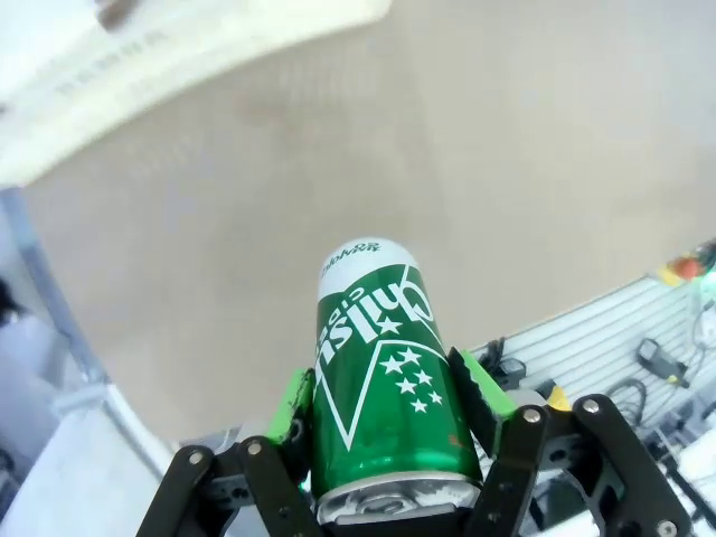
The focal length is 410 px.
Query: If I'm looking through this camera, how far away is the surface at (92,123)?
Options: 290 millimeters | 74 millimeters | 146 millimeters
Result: 290 millimeters
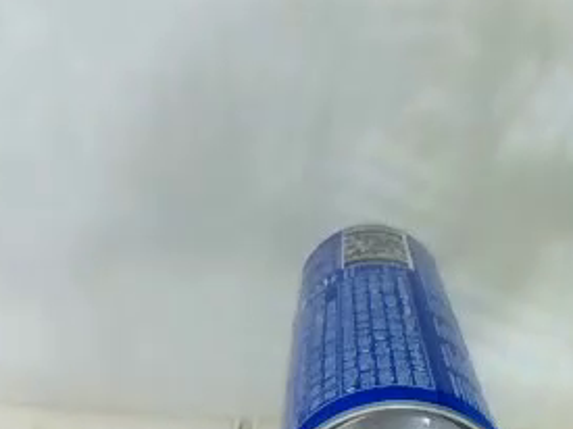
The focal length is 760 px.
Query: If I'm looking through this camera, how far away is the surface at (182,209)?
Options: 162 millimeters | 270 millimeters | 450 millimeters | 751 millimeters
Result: 270 millimeters
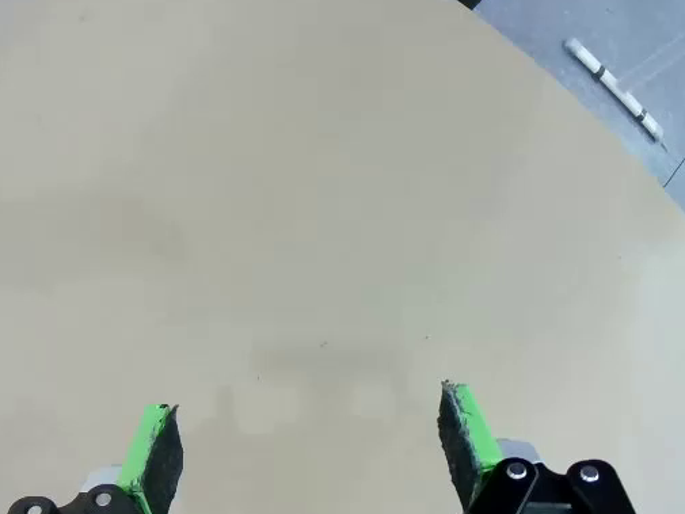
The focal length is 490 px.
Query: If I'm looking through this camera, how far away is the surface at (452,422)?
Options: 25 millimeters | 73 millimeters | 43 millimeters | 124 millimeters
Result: 124 millimeters
